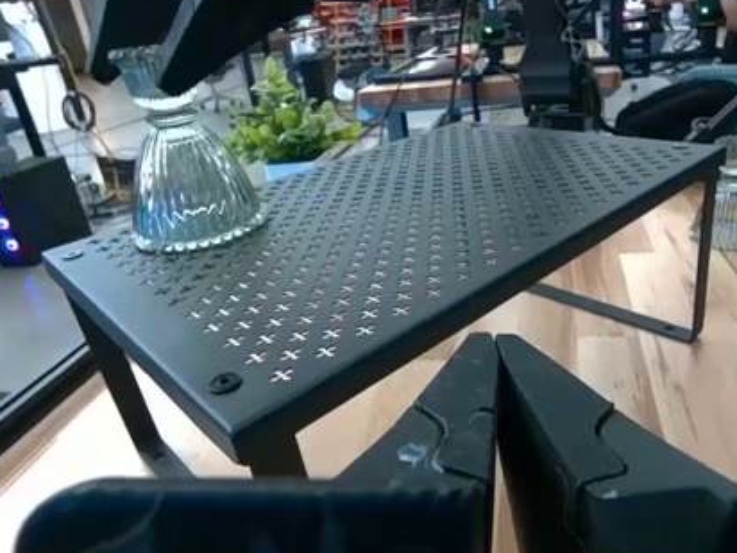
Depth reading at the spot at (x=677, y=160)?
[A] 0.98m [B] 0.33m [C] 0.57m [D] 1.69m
B
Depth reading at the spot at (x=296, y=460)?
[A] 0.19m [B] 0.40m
A
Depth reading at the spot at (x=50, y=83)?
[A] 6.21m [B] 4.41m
B
